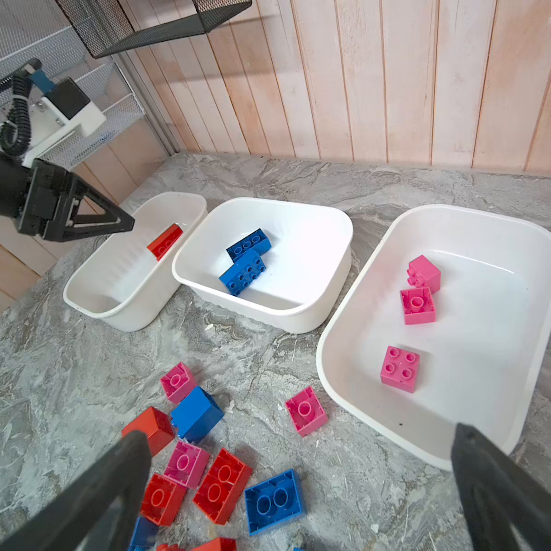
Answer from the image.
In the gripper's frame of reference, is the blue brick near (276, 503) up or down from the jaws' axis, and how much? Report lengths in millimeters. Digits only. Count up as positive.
-199

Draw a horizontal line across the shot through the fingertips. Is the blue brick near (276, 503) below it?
yes

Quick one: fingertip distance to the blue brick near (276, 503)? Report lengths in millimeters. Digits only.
219

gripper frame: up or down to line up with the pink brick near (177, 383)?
down

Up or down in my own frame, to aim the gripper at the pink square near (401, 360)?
down

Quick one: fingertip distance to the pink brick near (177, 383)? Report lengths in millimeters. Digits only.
316

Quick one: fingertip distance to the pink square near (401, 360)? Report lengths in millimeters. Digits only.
241

